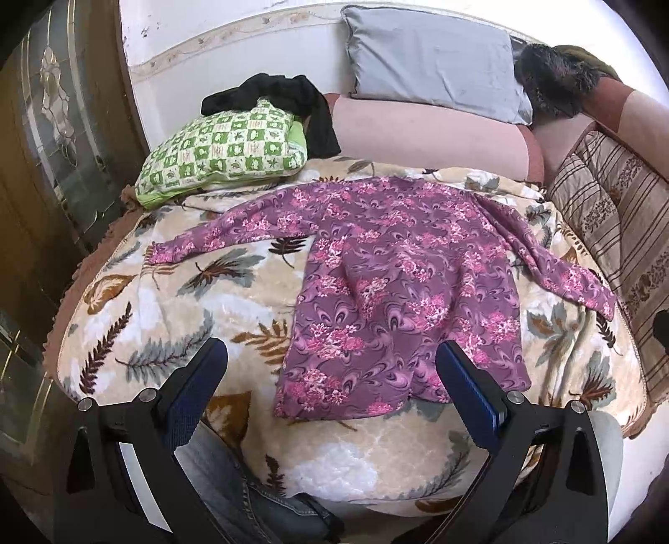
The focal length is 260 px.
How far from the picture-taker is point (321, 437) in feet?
0.841

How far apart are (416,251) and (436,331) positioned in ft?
0.478

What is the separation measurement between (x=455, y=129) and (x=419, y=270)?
0.560 metres

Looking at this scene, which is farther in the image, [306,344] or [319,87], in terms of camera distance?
[319,87]

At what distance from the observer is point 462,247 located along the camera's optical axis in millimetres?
445

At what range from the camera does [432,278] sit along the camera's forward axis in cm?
35.9

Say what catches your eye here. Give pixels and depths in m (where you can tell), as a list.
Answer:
- striped cushion (619,234)
- leaf-patterned blanket (176,301): 0.387 m
- black garment (289,101): 0.637 m
- grey pillow (431,63): 0.563 m
- green checked pillow (222,155): 0.560 m

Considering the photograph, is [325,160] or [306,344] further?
[325,160]

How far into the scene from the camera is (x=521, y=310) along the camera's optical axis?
0.349m

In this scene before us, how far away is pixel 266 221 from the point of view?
53.1cm

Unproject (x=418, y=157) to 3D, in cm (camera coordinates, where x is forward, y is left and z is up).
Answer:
(65.4, -24.9, 33.3)

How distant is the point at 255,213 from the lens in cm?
53.7

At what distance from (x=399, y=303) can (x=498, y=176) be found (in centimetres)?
62.5

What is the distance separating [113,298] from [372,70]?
36.49 inches

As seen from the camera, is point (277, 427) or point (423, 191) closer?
point (277, 427)

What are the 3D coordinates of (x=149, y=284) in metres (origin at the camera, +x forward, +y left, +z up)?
(0.378, 0.325, -0.018)

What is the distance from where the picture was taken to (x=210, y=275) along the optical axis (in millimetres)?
432

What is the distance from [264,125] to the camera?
0.574 meters
